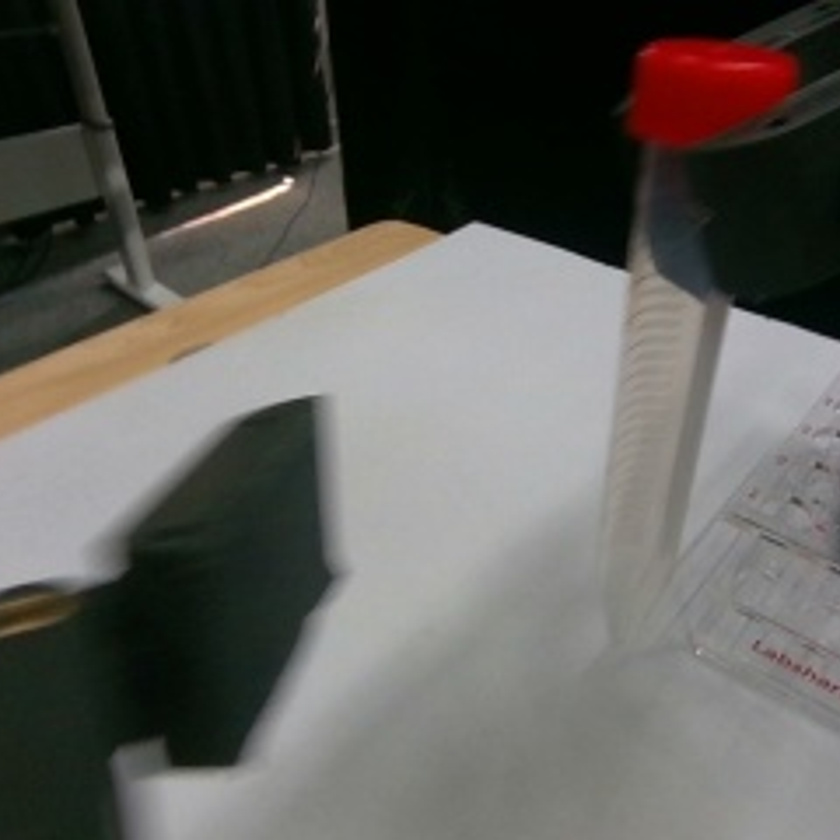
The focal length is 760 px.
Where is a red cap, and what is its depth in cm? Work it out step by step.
Pixel: (712, 82)
Endpoints: (635, 92), (789, 92)
Size in the image = 789 − 635 = 154 px
Actual size ≈ 2.2 cm
Depth = focal length × actual size ÷ size in the image = 760 × 2.2 ÷ 154 = 10.9 cm
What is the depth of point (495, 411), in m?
0.413
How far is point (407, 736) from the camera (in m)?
0.259
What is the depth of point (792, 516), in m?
0.250
